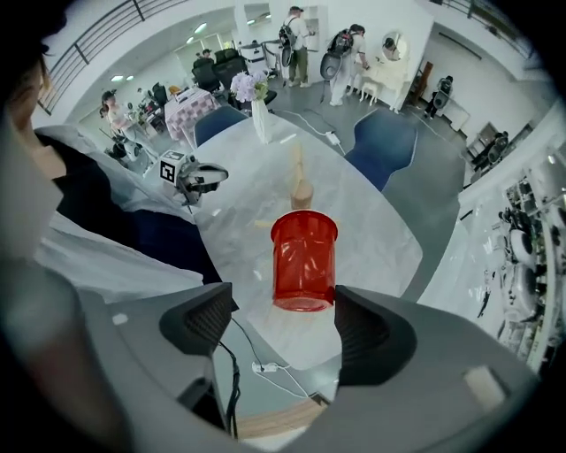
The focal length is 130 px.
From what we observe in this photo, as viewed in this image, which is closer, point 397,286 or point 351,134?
point 397,286

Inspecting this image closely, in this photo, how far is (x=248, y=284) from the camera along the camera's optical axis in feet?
1.337

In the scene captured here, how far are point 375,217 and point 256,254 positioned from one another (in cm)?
44.8

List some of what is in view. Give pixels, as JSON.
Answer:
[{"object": "red cup", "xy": [304, 260]}]

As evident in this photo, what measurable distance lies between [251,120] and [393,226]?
3.056ft

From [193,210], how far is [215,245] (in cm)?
20.9

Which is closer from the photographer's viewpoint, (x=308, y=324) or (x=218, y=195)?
(x=308, y=324)

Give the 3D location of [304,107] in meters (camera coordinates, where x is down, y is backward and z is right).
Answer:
(-2.011, -1.943, 0.370)

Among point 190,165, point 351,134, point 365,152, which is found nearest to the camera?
point 190,165

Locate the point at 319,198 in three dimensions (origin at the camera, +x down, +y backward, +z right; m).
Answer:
(-0.082, -0.484, 0.133)

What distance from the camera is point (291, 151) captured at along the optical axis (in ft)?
1.896

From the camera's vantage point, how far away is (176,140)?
1.291 metres

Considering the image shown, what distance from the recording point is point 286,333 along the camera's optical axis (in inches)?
13.57

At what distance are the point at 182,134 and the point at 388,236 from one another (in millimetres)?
2213

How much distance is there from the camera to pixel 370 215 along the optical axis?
44.3 centimetres

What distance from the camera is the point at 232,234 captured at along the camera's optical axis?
0.471 meters

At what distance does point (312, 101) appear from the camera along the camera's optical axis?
2004 millimetres

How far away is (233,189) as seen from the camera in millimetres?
537
